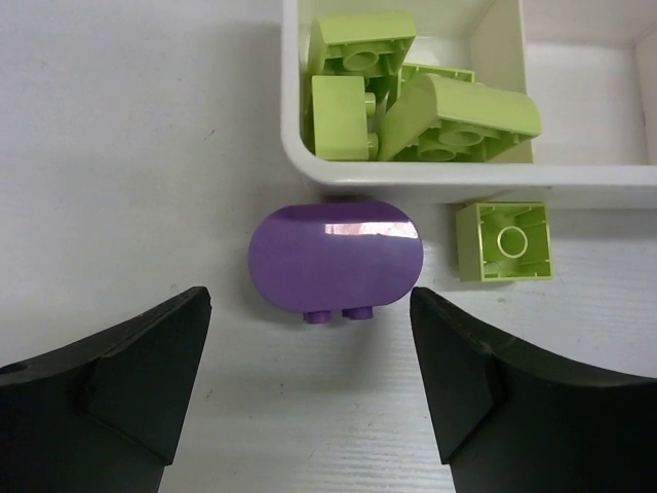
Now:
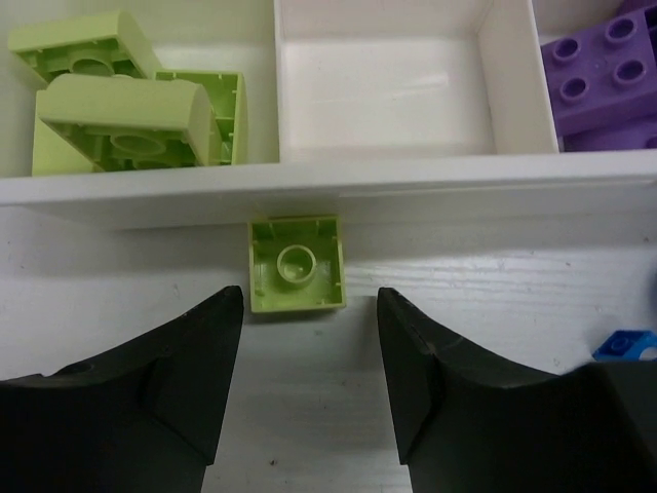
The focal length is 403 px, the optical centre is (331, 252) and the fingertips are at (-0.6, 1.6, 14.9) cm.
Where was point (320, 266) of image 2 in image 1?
[529, 244]
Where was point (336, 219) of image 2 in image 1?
[544, 206]
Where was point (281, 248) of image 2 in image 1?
[500, 227]
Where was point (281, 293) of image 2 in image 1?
[500, 265]
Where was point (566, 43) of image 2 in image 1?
out of view
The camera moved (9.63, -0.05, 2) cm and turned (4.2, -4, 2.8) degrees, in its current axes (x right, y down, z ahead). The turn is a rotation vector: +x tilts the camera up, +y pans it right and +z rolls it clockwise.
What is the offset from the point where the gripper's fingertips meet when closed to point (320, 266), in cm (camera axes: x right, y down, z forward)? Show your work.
In image 1: (529, 244)
Lens distortion: small
Corrected for the turn = (529, 244) rotated by (-4.2, 4, -2.8) degrees = (565, 263)
Disparity in x = 565 - 320 = 245 px
Pixels from centre = 565 - 331 = 234 px
Depth = (focal length * move right - pixels from centre * move ahead) / disparity = (403 * 9.63 - 234 * 2) / 245 = (3880.89 - 468) / 245 = 3412.89 / 245 = 13.9 cm
Right of the camera = (x - centre x) * depth / focal length = (320 - 331) * 13.9 / 403 = -0.4 cm
Down from the camera = (y - centre y) * depth / focal length = (266 - 252) * 13.9 / 403 = 0.5 cm
Offset = (right, down, depth) - fingertips = (-0.4, 0.5, 13.9) - (-0.6, 1.6, 14.9) = (0.2, -1.1, -1.0) cm
If I closed now, would that point be between the fingertips? maybe
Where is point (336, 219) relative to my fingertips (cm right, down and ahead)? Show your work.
In image 1: (544, 206)
Lens distortion: small
Corrected for the turn = (544, 206) rotated by (-4.2, 4, -2.8) degrees = (578, 223)
Disparity in x = 578 - 336 = 242 px
Pixels from centre = 578 - 331 = 247 px
Depth = (focal length * move right - pixels from centre * move ahead) / disparity = (403 * 9.63 - 247 * 2) / 242 = (3880.89 - 494) / 242 = 3386.89 / 242 = 14.0 cm
Right of the camera = (x - centre x) * depth / focal length = (336 - 331) * 14.0 / 403 = 0.2 cm
Down from the camera = (y - centre y) * depth / focal length = (219 - 252) * 14.0 / 403 = -1.1 cm
Offset = (right, down, depth) - fingertips = (0.2, -1.1, 14.0) - (-0.6, 1.6, 14.9) = (0.8, -2.7, -0.9) cm
If I closed now, would that point be between the fingertips? no
